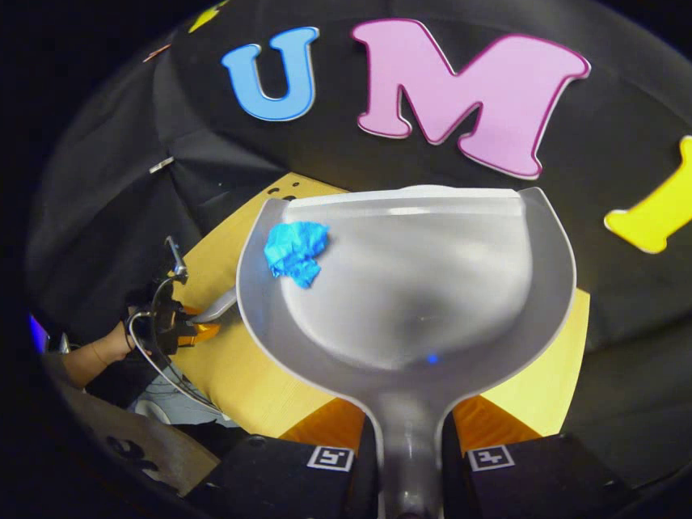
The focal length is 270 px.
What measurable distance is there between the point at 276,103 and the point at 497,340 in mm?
720

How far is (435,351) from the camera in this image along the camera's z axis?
5.43 inches

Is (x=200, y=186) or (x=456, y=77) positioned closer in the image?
(x=456, y=77)

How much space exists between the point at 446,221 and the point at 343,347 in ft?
0.390

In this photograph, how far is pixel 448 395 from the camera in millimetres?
100

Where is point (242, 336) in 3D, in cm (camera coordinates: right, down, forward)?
(-25.0, 19.4, 54.2)

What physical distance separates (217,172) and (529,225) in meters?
1.023

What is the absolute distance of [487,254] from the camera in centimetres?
15.4

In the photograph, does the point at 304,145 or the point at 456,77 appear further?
the point at 304,145

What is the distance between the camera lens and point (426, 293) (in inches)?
6.19

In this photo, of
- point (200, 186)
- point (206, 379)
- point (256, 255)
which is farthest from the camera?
point (200, 186)

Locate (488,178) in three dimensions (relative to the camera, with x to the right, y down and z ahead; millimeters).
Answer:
(252, -175, 400)

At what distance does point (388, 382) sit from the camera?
0.124m

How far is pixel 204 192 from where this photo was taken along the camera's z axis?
92.2 centimetres

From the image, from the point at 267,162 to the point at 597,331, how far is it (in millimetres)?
1269

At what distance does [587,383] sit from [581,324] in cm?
21.3

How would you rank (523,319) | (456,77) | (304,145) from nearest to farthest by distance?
1. (523,319)
2. (456,77)
3. (304,145)

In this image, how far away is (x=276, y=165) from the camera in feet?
2.874

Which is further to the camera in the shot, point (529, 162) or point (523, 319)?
point (529, 162)

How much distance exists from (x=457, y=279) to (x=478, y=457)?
0.406 ft

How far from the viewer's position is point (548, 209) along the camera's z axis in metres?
0.128

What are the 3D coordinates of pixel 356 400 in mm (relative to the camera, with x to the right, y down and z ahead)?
(1, 74, 104)

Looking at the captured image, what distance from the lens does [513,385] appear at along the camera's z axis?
1.251ft
